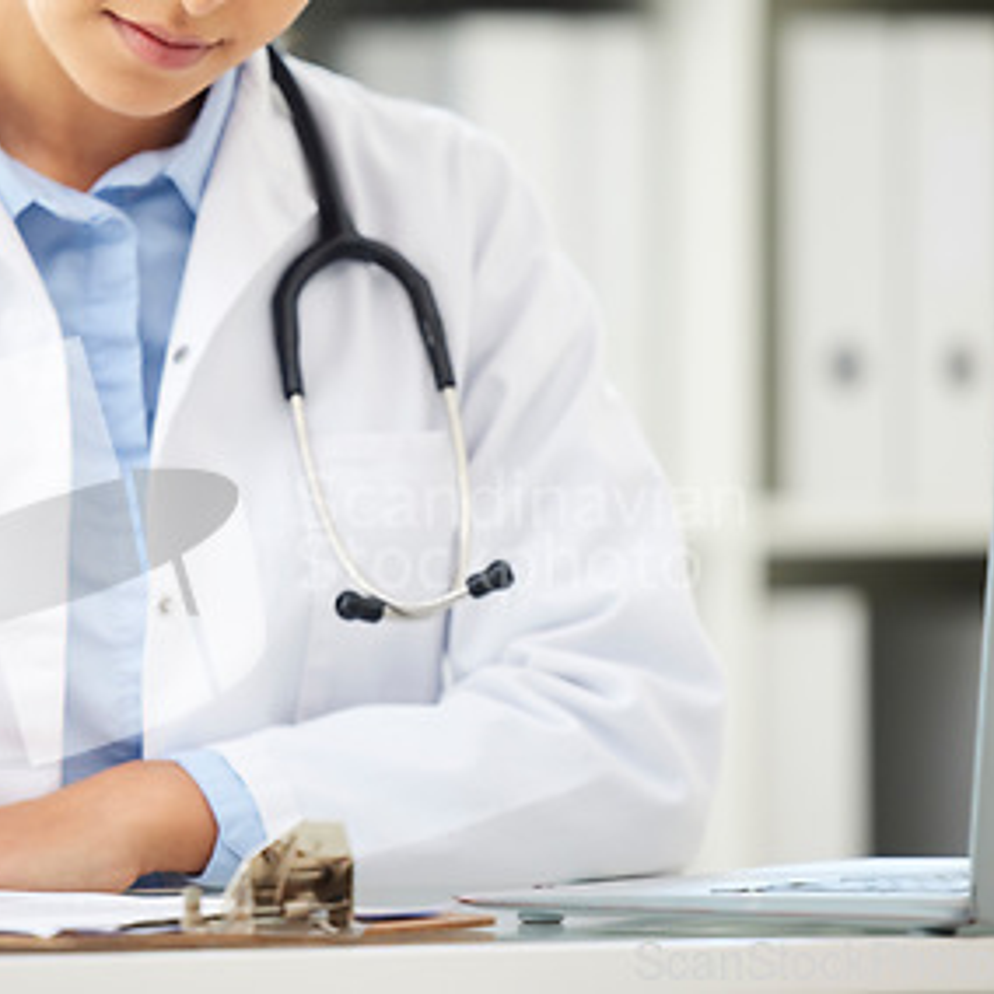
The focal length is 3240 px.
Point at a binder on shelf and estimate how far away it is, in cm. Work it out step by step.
Pixel: (957, 253)
Edge pixels: (953, 516), (967, 15)
Apparent span = sqrt((967 - 953)**2 + (516 - 15)**2) = 501 px
True span ~ 35.4 cm
Depth = focal length * true span / apparent span = 3240 * 35.4 / 501 = 228.9 cm
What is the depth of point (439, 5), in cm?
240.1
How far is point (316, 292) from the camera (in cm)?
176.9
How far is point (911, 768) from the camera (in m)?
2.41
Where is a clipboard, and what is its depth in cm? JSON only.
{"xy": [236, 922], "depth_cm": 119.6}
